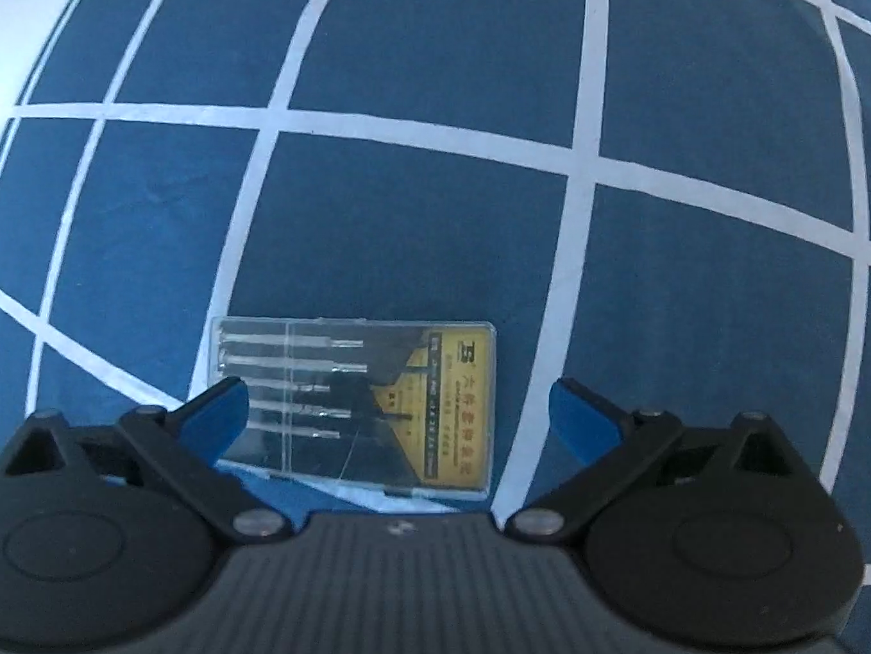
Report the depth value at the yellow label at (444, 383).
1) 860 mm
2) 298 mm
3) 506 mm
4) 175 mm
4) 175 mm
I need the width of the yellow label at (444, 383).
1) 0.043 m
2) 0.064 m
1) 0.043 m
